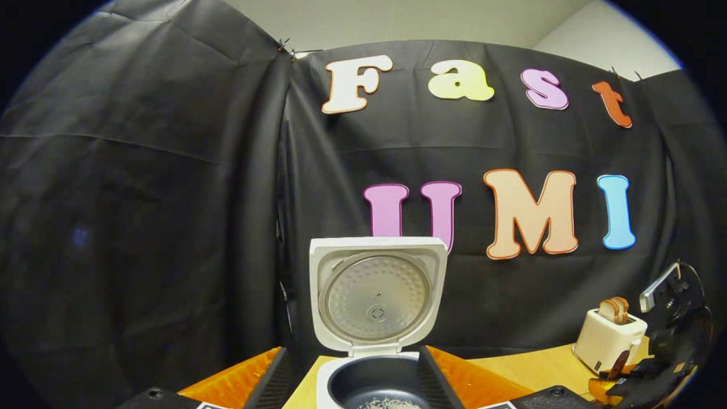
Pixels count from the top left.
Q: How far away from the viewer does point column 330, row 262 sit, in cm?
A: 39.5 centimeters.
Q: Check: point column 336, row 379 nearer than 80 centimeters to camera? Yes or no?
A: Yes.
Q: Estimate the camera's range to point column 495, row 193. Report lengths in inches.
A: 29.8 inches.
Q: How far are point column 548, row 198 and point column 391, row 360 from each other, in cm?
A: 76.2 centimeters.
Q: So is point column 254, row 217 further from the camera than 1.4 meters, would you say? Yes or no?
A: No.
